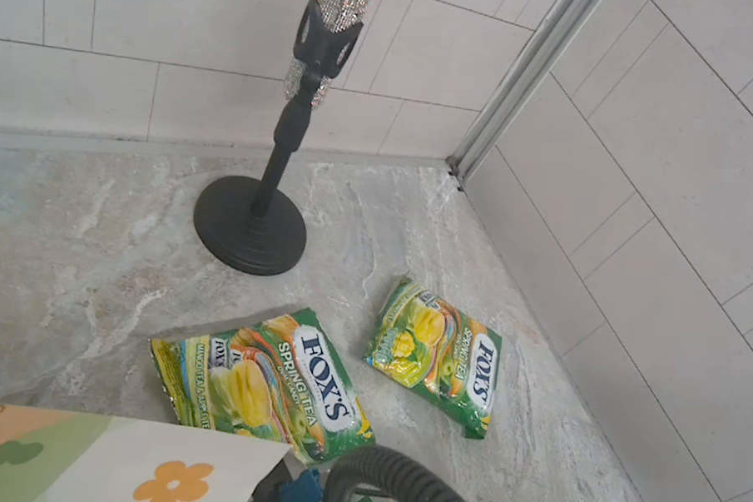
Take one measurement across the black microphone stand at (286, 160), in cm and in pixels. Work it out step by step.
Actual size: about 22.9 cm
Opposite edges: (228, 265), (362, 25)
Apparent size = sqrt((362 - 228)^2 + (265 - 25)^2) = 275 px
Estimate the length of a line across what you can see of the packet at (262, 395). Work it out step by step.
Actual size: about 14.7 cm
Opposite edges: (176, 413), (348, 378)
Apparent size = sqrt((348 - 176)^2 + (413 - 378)^2) = 176 px
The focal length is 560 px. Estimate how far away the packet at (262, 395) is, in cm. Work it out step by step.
Distance from the camera = focal length * actual size / apparent size = 560 * 14.7 / 176 = 46.8 cm
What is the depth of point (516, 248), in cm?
81.0
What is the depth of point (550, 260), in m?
0.768
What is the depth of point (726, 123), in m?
0.589
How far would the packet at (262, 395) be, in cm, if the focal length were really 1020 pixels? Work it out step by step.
Distance from the camera = focal length * actual size / apparent size = 1020 * 14.7 / 176 = 85.2 cm
